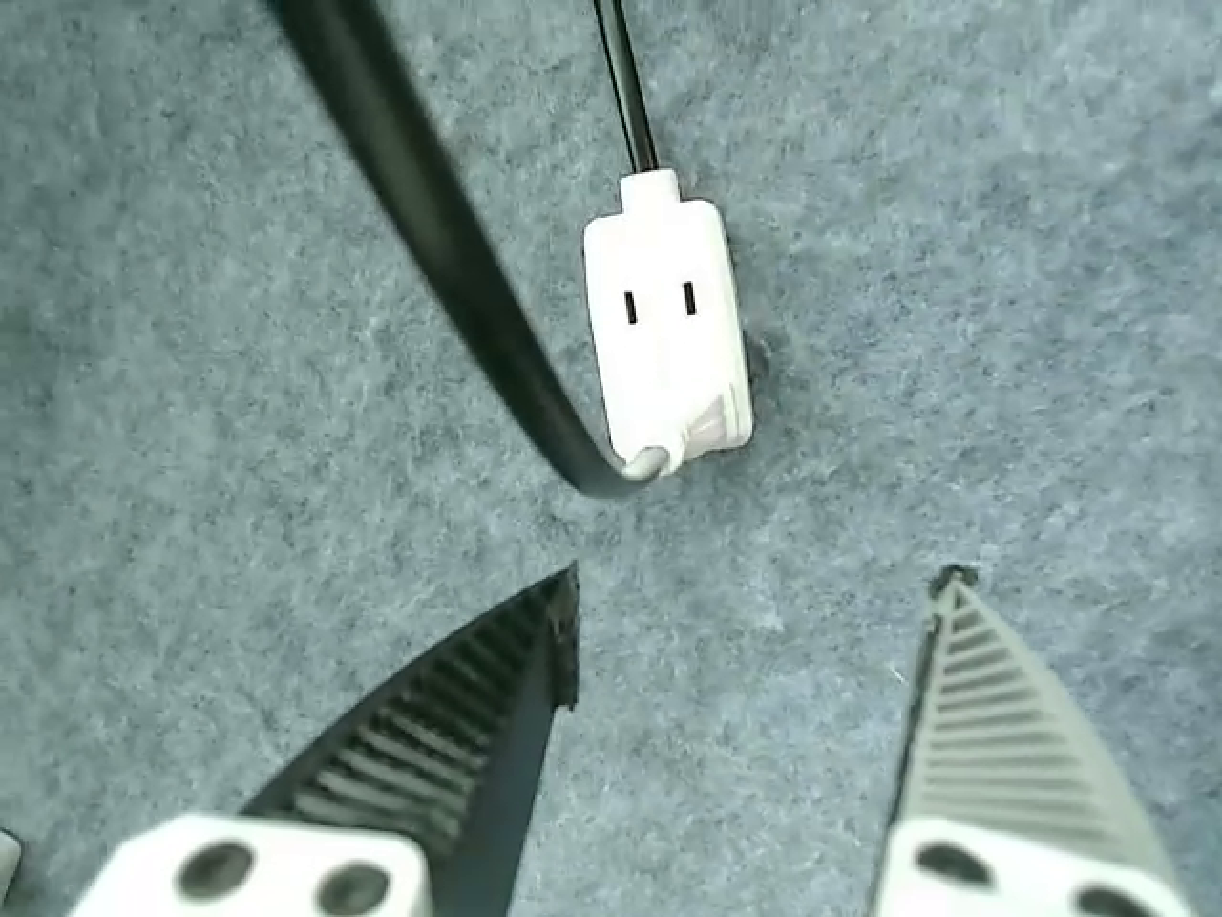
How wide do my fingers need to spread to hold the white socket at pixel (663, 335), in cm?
That'd be about 2.9 cm.
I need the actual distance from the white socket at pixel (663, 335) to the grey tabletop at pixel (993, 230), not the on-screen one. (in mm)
approx 72 mm
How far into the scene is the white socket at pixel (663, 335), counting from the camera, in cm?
The white socket at pixel (663, 335) sits about 17.2 cm away.
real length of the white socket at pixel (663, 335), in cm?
I'd put the white socket at pixel (663, 335) at 5.7 cm.
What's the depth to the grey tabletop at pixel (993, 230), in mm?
Approximately 177 mm.
